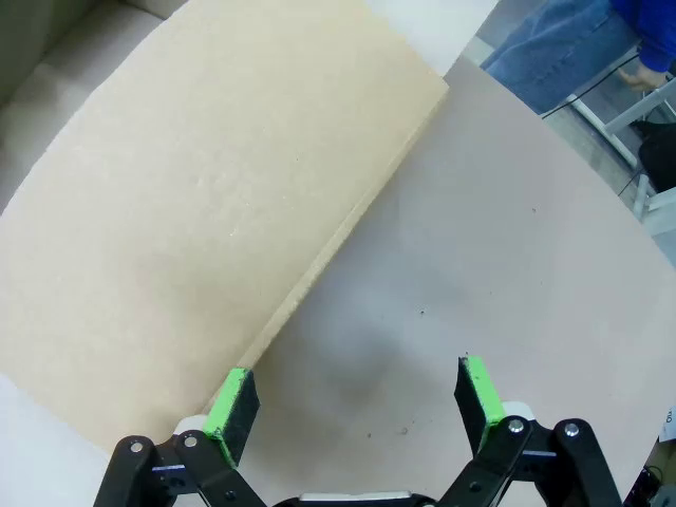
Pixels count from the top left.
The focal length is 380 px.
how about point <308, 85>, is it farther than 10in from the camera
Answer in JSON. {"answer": false}
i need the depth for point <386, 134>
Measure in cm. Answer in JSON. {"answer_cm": 16.5}
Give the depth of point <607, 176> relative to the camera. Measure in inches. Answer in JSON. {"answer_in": 53.4}
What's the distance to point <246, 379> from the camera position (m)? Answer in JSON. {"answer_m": 0.142}
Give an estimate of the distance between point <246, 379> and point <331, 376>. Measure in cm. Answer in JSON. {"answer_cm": 12.0}
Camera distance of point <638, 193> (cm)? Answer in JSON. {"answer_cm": 137.2}
